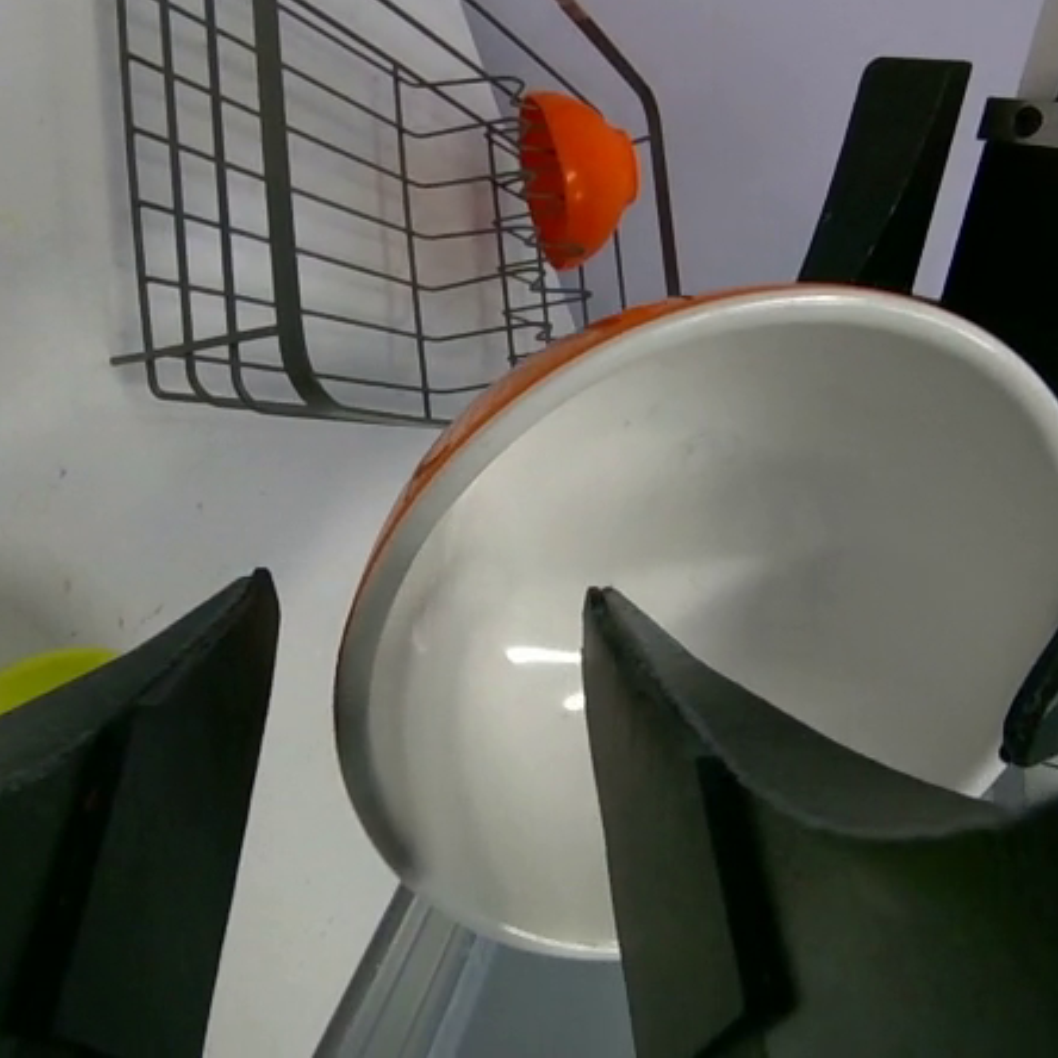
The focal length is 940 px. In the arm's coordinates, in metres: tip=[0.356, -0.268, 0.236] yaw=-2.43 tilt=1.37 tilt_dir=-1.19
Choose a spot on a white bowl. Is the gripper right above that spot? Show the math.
White bowl: pixel (780, 534)
Where the gripper would land: (429, 602)
Error right in the picture ≈ 0.035 m
Error up in the picture ≈ 0.013 m
Picture right, in the arm's axes = (cos(yaw), sin(yaw)) = (cos(-2.43), sin(-2.43)) = (-0.757, -0.653)
Picture up, in the arm's axes = (-sin(yaw), cos(yaw)) = (0.653, -0.757)
Move = error right × picture right + error up × picture up = 0.035 × (-0.757, -0.653) + 0.013 × (0.653, -0.757) = (-0.018, -0.033) m
New position = tip + move = (0.356, -0.268) + (-0.018, -0.033) = (0.338, -0.301) m
Distance to move = √((-0.018)² + (-0.033)²) = 0.038 m
Lined up (within 0.02 m)? 0.038 ≥ 0.02, so no
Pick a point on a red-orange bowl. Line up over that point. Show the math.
Red-orange bowl: pixel (580, 172)
Where the gripper would land: (429, 602)
Error right in the picture ≈ 0.301 m
Error up in the picture ≈ 0.314 m
Picture right, in the arm's axes = (cos(yaw), sin(yaw)) = (cos(-2.43), sin(-2.43)) = (-0.757, -0.653)
Picture up, in the arm's axes = (-sin(yaw), cos(yaw)) = (0.653, -0.757)
Move = error right × picture right + error up × picture up = 0.301 × (-0.757, -0.653) + 0.314 × (0.653, -0.757) = (-0.023, -0.434) m
New position = tip + move = (0.356, -0.268) + (-0.023, -0.434) = (0.333, -0.702) m
Distance to move = √((-0.023)² + (-0.434)²) = 0.435 m
Lined up before moving (within 0.02 m)? 0.435 ≥ 0.02, so no
